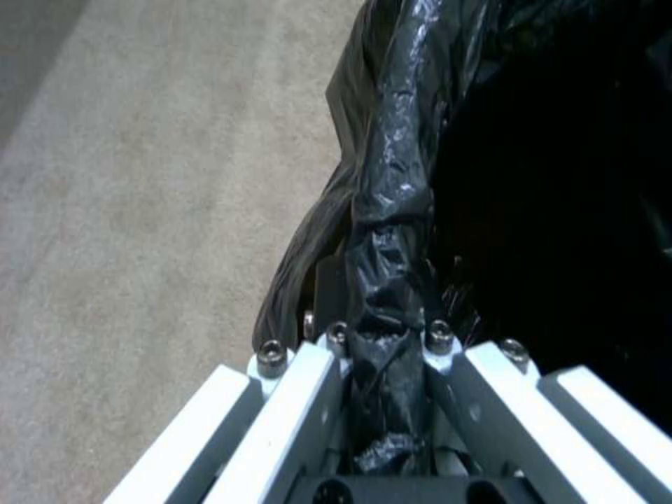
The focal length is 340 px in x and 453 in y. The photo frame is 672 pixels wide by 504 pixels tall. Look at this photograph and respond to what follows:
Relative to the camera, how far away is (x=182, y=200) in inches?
20.90

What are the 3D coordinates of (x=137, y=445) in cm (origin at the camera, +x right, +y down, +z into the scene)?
(-24.7, 18.2, 42.3)

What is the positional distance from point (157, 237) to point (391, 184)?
49.2 cm

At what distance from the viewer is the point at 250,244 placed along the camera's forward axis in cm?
52.2

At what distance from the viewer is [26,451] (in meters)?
0.407

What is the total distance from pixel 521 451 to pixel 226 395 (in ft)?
0.205

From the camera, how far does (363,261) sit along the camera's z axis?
0.329 feet

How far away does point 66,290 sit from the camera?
1.537 ft

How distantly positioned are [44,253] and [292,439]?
0.578 m

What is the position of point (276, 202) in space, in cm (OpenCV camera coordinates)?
(-9.4, -5.8, 54.9)

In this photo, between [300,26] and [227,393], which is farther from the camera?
[300,26]

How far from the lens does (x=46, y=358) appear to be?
0.440 m

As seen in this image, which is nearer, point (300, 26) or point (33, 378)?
point (33, 378)

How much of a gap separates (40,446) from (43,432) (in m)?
0.012

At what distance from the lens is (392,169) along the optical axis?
10.6 centimetres

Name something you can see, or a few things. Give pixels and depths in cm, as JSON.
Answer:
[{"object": "black bag liner", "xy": [392, 211], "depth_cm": 10.3}]

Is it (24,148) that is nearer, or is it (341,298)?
(341,298)

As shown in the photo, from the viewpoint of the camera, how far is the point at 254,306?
493 mm
